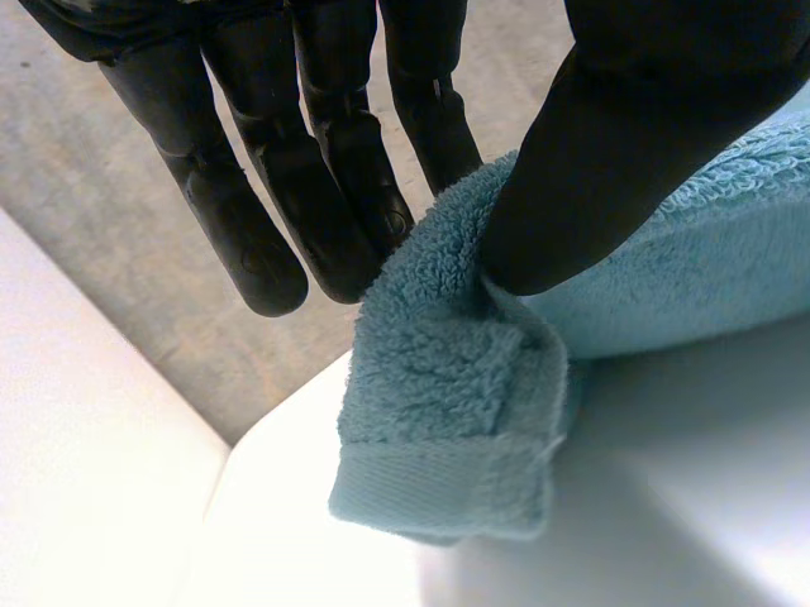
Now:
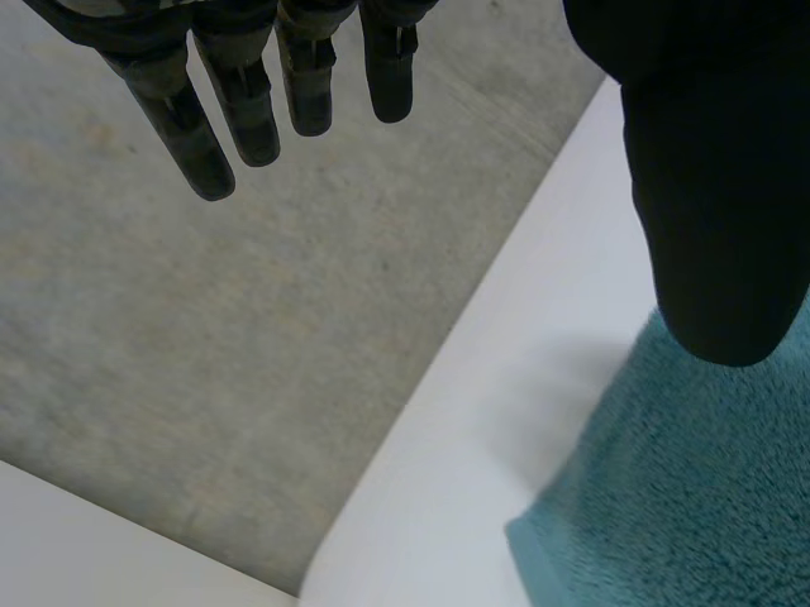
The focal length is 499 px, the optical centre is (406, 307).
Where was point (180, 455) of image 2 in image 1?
[179, 299]
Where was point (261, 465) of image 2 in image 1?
[241, 333]
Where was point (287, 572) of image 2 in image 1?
[231, 427]
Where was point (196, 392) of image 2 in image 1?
[211, 253]
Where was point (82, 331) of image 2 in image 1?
[138, 167]
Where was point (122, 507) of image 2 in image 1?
[117, 322]
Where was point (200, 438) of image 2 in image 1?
[201, 291]
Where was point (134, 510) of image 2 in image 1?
[127, 328]
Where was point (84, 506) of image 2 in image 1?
[90, 307]
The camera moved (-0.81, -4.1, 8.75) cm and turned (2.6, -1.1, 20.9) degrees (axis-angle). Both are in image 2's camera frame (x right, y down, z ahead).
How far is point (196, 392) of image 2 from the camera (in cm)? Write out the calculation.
In image 1: (211, 253)
Lens distortion: small
Without the rotation = (211, 253) rotated by (-2.6, 1.1, -20.9) degrees = (220, 346)
Disparity in y = 346 − 392 = -46 px
Pixels from centre = 346 − 307 = 39 px
Depth = (focal length × move down − pixels from centre × move ahead) ÷ disparity = (499 × (-4.1) − 39 × 8.75) ÷ (-46) = (-2045.9 − 341.25) ÷ (-46) = -2387.15 ÷ (-46) = 51.9 cm
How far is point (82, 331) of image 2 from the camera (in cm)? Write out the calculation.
In image 1: (138, 167)
Lens distortion: small
Without the rotation = (138, 167) rotated by (-2.6, 1.1, -20.9) degrees = (124, 293)
Disparity in x = 124 − 82 = 42 px
Pixels from centre = 124 − 406 = -282 px
Depth = (focal length × move right − pixels from centre × move ahead) ÷ disparity = (499 × (-0.81) − (-282) × 8.75) ÷ 42 = (-404.19 − (-2467.5)) ÷ 42 = 2063.31 ÷ 42 = 49.1 cm
